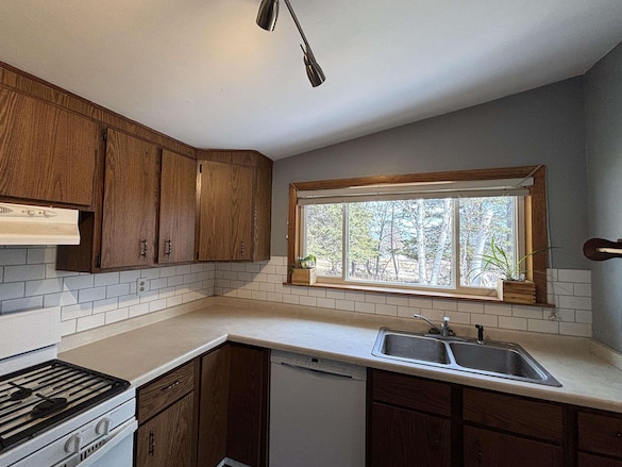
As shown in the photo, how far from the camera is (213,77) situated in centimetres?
135

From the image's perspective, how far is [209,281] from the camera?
2671 millimetres

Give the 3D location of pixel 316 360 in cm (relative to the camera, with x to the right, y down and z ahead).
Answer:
(3, 75, 172)

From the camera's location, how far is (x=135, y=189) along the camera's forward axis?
1655mm

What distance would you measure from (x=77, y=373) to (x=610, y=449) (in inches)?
90.2

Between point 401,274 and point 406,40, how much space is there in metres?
1.58

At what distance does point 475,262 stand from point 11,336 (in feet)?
8.77

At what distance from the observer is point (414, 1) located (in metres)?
1.08

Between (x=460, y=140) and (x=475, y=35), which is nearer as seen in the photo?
(x=475, y=35)

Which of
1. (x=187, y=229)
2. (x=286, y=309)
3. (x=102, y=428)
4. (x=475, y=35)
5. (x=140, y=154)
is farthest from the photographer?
(x=286, y=309)

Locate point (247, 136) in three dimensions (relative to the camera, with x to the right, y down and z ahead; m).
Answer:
(-0.46, -0.69, 2.04)

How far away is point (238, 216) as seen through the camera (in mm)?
2252

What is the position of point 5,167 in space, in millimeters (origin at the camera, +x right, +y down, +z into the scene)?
(-1196, -259, 1092)

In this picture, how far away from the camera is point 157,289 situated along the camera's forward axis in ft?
7.01

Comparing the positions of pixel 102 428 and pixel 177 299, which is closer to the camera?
pixel 102 428

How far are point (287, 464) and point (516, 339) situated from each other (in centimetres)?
162

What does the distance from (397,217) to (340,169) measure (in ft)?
1.95

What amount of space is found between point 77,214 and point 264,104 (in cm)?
109

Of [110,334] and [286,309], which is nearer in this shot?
[110,334]

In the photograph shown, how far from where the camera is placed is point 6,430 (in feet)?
3.01

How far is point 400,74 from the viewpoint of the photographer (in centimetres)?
153

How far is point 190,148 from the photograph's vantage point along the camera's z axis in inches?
82.6

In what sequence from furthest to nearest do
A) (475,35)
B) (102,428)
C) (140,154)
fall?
(140,154), (475,35), (102,428)
